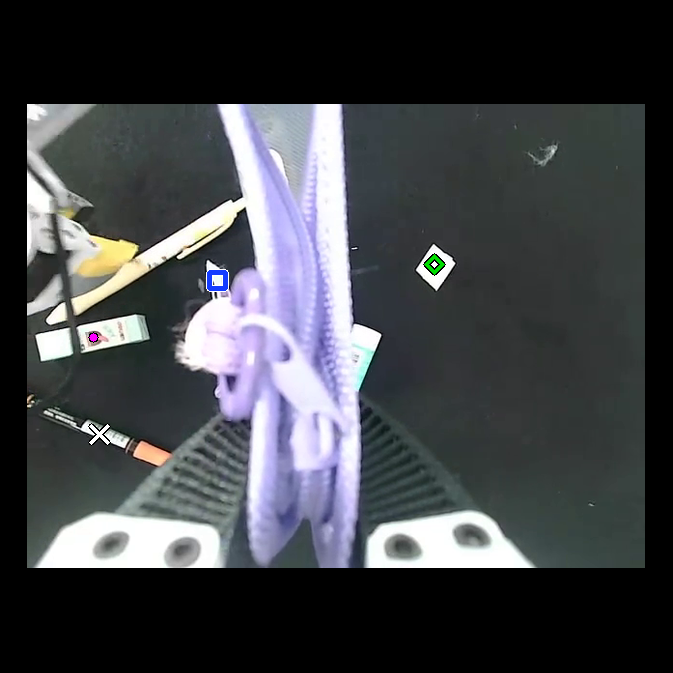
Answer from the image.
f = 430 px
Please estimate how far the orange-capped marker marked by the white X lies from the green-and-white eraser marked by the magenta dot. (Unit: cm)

roughly 6.1 centimetres

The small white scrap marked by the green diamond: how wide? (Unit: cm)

roughly 2.2 centimetres

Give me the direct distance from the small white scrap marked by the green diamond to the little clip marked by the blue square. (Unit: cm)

roughly 15.2 centimetres

